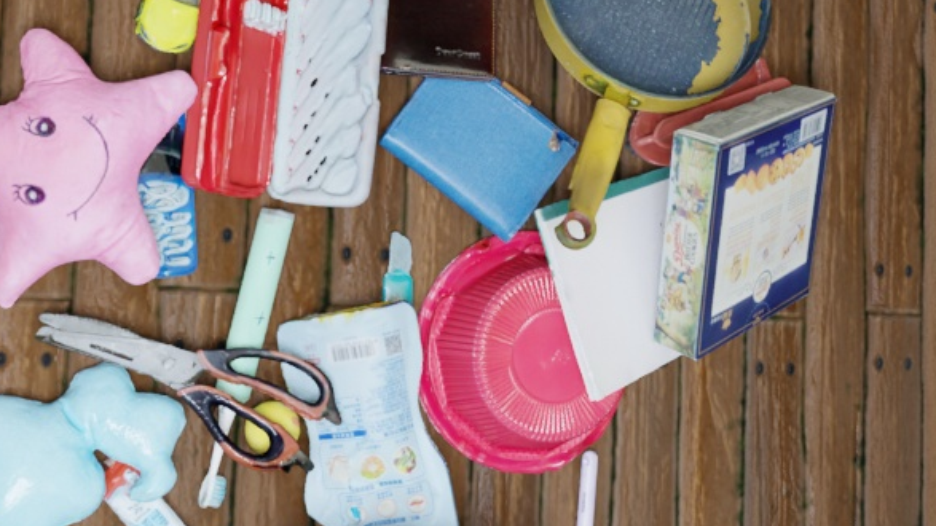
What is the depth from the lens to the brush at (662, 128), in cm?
122.0
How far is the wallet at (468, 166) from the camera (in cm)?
115.7
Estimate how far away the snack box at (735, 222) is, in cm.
116.5
